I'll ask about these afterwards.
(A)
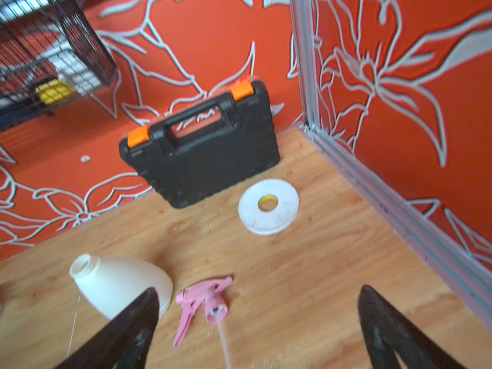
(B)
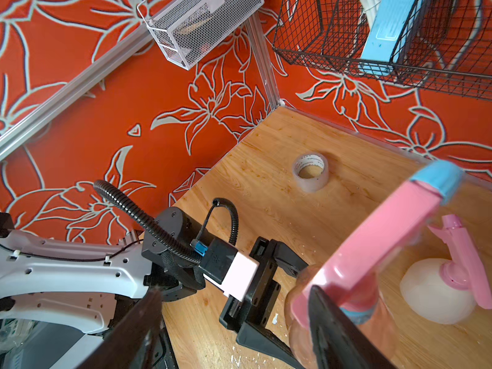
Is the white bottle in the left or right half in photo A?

left

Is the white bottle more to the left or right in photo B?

right

